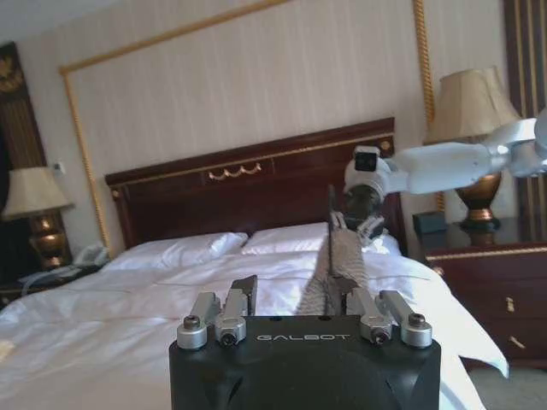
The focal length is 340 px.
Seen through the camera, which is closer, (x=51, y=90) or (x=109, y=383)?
(x=109, y=383)

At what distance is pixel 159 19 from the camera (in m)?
2.123

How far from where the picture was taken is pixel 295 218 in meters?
2.061

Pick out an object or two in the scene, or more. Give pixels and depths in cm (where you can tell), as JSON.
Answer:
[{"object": "jacket", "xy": [338, 260]}, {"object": "nightstand", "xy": [487, 291], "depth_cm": 138.5}, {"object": "hanger", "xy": [332, 214]}]

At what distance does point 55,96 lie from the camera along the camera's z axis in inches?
96.20

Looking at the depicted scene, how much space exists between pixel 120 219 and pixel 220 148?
0.920 metres

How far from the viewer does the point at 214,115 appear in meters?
2.137

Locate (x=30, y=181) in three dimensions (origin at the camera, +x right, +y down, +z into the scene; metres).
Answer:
(-1.665, -0.192, 2.270)

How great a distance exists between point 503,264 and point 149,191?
2.053 m

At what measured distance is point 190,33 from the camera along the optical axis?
6.854 ft

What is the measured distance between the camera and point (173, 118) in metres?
2.217

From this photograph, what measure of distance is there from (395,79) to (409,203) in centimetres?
69.2

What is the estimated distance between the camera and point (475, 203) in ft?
5.224

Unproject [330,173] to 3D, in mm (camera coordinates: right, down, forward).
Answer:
(320, -208, 1956)

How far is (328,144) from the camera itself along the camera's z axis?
192.5 centimetres

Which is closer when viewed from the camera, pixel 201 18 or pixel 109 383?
pixel 109 383

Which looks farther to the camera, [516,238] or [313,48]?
[313,48]

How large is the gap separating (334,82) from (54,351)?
1.794 meters
